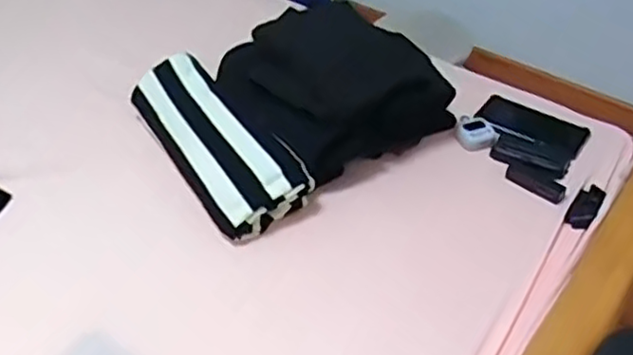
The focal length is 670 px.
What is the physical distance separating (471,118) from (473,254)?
0.23m

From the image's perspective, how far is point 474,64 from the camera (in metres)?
1.87

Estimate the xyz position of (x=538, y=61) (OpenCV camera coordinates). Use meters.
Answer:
(0.735, -0.385, 2.208)

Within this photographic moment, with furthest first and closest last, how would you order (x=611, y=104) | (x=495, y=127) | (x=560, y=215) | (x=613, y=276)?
(x=611, y=104), (x=495, y=127), (x=560, y=215), (x=613, y=276)

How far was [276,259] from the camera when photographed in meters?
0.88

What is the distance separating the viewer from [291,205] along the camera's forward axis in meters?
0.91

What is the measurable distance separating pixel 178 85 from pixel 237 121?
131 millimetres

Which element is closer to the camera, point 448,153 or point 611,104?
point 448,153

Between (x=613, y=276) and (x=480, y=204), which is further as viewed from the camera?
(x=480, y=204)

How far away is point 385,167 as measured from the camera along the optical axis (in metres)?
0.98

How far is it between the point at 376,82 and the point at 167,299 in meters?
0.44

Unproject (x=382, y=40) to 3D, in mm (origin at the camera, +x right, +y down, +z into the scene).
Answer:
(104, -214, 1043)

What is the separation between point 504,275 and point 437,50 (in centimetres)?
150.0

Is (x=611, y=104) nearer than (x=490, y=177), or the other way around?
(x=490, y=177)

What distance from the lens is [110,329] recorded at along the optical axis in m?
0.79

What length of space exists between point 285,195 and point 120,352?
0.897 feet

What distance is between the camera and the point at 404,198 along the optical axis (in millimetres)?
966

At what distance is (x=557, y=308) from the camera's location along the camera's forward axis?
803mm

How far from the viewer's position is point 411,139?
1004mm

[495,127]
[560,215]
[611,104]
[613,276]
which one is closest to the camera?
[613,276]

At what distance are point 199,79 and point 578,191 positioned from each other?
0.58 metres

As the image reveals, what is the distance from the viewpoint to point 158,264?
85.5 cm

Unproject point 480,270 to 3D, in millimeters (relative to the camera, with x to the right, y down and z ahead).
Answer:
(227, 128, 924)
